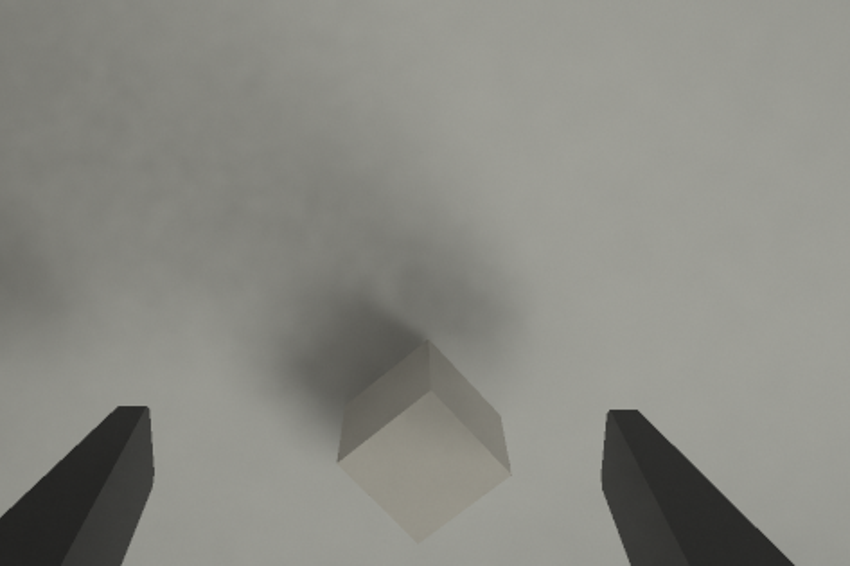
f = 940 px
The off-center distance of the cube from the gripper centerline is 7 mm right.
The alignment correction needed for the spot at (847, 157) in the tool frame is 78 mm right and 40 mm up.
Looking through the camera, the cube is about 152 mm away.
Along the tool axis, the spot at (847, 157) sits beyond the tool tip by 24 mm.
